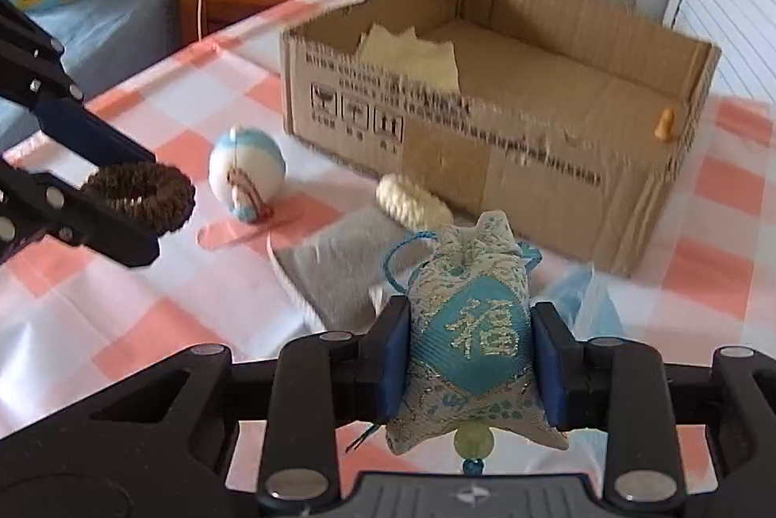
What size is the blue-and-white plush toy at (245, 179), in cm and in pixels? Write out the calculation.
Real size ≈ 5.2 cm
Endpoints: (240, 221), (252, 128)
Apparent size = √((252 − 240)² + (221 − 128)²) = 94 px
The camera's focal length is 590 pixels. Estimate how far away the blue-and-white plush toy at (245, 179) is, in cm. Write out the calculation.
Distance from the camera = focal length × real size / apparent size = 590 × 5.2 / 94 = 32.6 cm
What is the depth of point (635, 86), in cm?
50.5
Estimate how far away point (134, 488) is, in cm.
5.2
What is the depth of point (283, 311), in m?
0.276
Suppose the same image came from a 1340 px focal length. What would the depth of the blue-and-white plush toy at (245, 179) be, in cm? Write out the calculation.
Distance from the camera = focal length × real size / apparent size = 1340 × 5.2 / 94 = 74.1 cm
